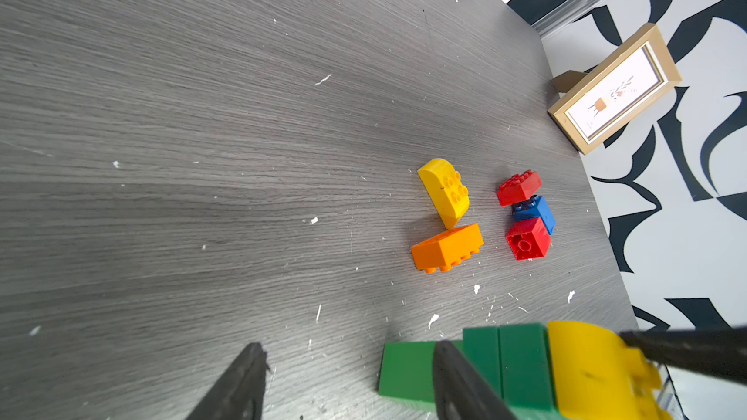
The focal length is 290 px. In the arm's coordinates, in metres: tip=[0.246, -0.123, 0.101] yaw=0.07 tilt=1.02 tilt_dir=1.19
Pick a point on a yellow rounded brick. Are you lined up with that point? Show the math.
Yellow rounded brick: at (446, 192)
Going straight down, the gripper lands at: (252, 347)
Offset right in the image ≈ 0.161 m
Offset up in the image ≈ 0.120 m
Image right, in the arm's axes = (cos(yaw), sin(yaw)) = (cos(0.07), sin(0.07)) = (0.998, 0.070)
Image up, in the arm's axes = (-sin(yaw), cos(yaw)) = (-0.070, 0.998)
Move = offset right × image right + offset up × image up = 0.161 × (0.998, 0.070) + 0.120 × (-0.070, 0.998) = (0.152, 0.131) m
Target = tip + move = (0.246, -0.123) + (0.152, 0.131) = (0.398, 0.008) m
Distance to move = √(0.152² + 0.131²) = 0.201 m
Lined up (within 0.02 m)? 0.201 ≥ 0.02, so no
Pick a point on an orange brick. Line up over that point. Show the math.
Orange brick: at (446, 246)
Going straight down, the gripper lands at: (252, 347)
Offset right in the image ≈ 0.135 m
Offset up in the image ≈ 0.066 m
Image right, in the arm's axes = (cos(yaw), sin(yaw)) = (cos(0.07), sin(0.07)) = (0.998, 0.070)
Image up, in the arm's axes = (-sin(yaw), cos(yaw)) = (-0.070, 0.998)
Move = offset right × image right + offset up × image up = 0.135 × (0.998, 0.070) + 0.066 × (-0.070, 0.998) = (0.130, 0.075) m
Target = tip + move = (0.246, -0.123) + (0.130, 0.075) = (0.376, -0.048) m
Distance to move = √(0.130² + 0.075²) = 0.150 m
Lined up already (within 0.02 m)? 0.150 ≥ 0.02, so no
